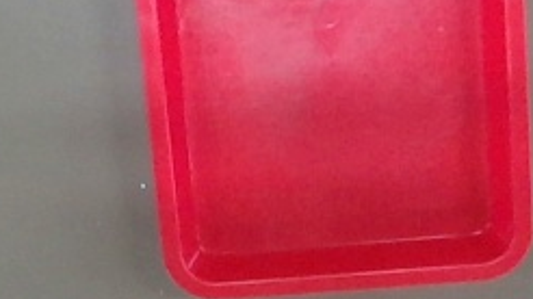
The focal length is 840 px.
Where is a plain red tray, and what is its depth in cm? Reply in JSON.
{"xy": [334, 48], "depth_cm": 60.6}
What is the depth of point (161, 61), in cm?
58.3
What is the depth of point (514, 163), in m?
0.588
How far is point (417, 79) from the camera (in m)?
0.607
